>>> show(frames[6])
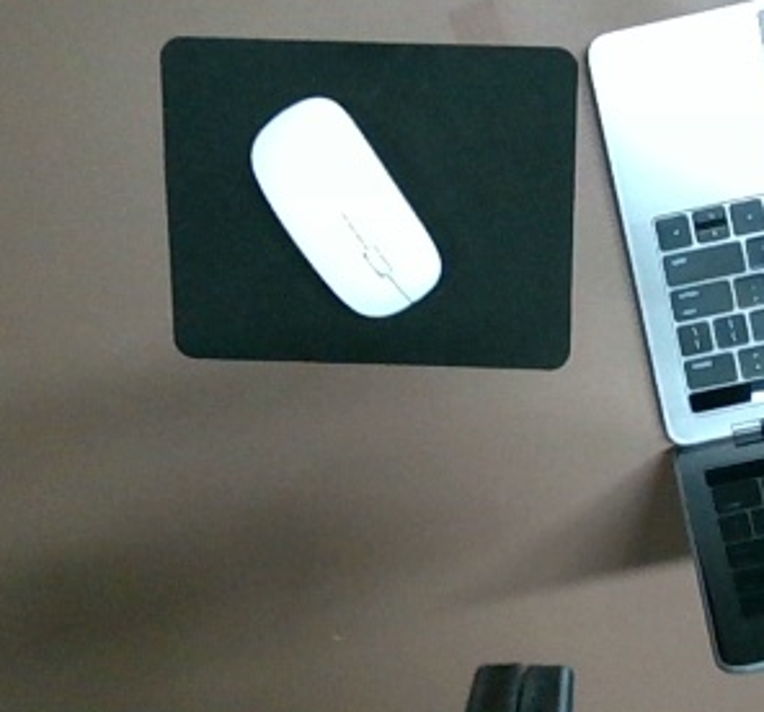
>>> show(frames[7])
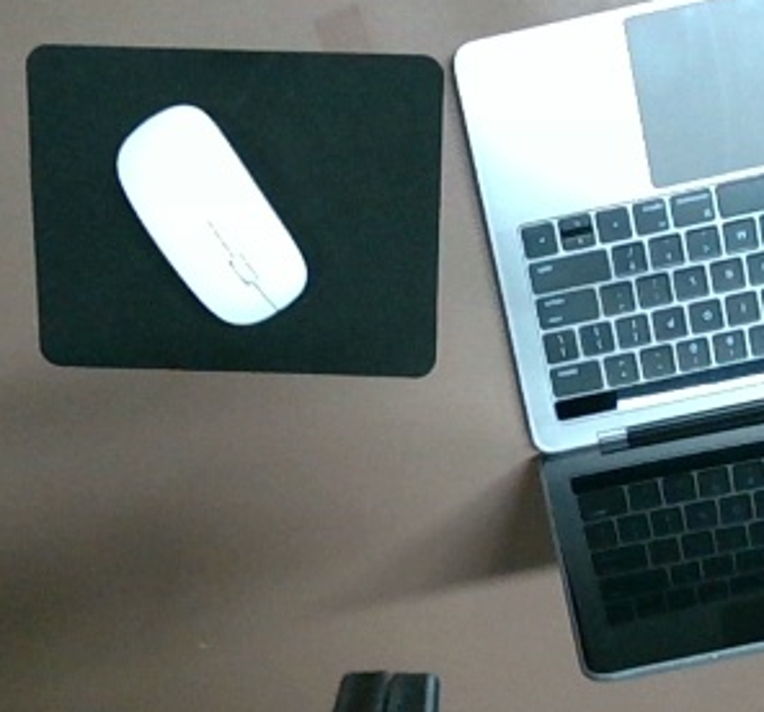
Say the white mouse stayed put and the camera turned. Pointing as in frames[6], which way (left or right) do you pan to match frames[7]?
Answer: right
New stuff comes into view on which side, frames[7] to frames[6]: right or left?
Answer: left
